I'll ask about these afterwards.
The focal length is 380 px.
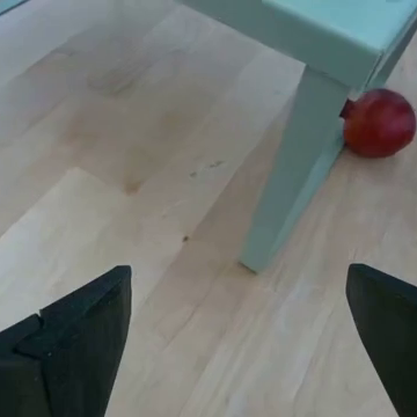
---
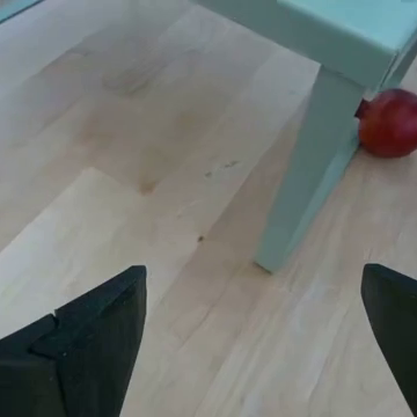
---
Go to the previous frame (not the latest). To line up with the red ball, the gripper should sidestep right.
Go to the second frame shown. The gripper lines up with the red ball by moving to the right.
